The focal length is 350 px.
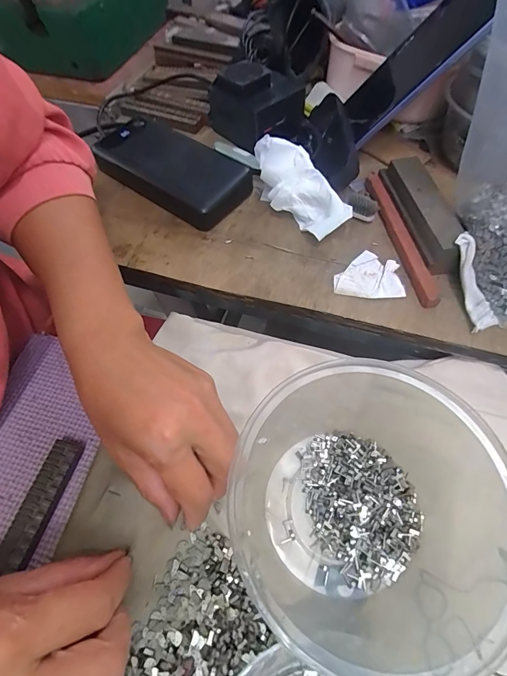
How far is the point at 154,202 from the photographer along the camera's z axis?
34.3 cm

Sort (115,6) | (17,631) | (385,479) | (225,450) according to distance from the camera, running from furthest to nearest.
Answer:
(115,6)
(385,479)
(225,450)
(17,631)

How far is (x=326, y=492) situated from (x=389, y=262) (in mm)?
181

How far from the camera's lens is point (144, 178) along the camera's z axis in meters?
0.333

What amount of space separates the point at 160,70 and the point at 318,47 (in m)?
0.200

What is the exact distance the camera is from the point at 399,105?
0.304 metres

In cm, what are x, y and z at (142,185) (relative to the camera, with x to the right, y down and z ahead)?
(-10.7, -14.7, 34.3)

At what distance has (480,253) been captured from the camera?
10.26 inches

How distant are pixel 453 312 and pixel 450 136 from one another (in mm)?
197

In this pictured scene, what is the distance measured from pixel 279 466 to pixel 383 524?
75 millimetres

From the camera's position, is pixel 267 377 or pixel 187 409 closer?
pixel 187 409

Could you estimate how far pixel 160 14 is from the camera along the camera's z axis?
0.600m

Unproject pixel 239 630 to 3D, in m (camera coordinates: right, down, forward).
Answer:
(-0.008, 0.163, 0.197)

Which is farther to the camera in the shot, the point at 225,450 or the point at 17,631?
the point at 225,450

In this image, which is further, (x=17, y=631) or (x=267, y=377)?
(x=267, y=377)

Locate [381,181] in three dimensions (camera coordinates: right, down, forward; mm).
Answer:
(120, -147, 333)

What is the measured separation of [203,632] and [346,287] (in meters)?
0.242

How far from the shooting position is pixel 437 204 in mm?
282

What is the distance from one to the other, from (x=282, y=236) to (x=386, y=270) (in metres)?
0.094

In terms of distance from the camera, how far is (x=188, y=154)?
33.7 cm

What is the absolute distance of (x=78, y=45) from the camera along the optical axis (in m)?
0.493

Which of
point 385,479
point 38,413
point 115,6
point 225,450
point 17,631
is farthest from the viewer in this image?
point 115,6

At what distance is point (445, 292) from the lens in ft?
0.911
